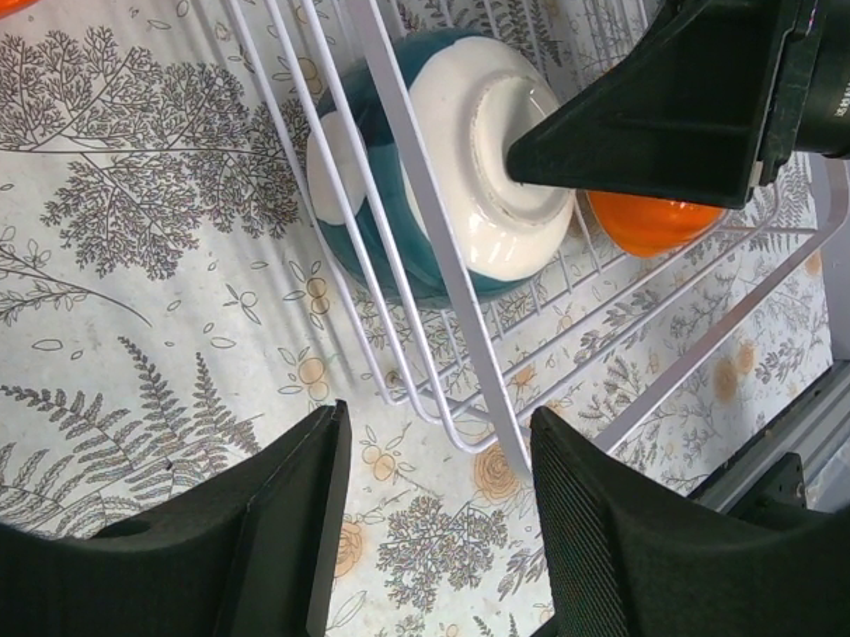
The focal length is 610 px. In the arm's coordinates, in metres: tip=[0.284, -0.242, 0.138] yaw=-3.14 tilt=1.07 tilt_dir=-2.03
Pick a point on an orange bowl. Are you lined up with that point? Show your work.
Orange bowl: at (650, 225)
Going straight down, the gripper lands at: (243, 388)
Offset right in the image ~ 0.204 m
Offset up in the image ~ 0.086 m
Image right, in the arm's axes = (cos(yaw), sin(yaw)) = (cos(-3.14), sin(-3.14)) = (-1.000, -0.002)
Image up, in the arm's axes = (-sin(yaw), cos(yaw)) = (0.002, -1.000)
Move = offset right * image right + offset up * image up = 0.204 * (-1.000, -0.002) + 0.086 * (0.002, -1.000) = (-0.204, -0.086) m
Goal = tip + move = (0.284, -0.242) + (-0.204, -0.086) = (0.080, -0.328) m
Length of the move = sqrt((-0.204)**2 + (-0.086)**2) = 0.221 m
Lined up (within 0.02 m)? 0.221 >= 0.02, so no
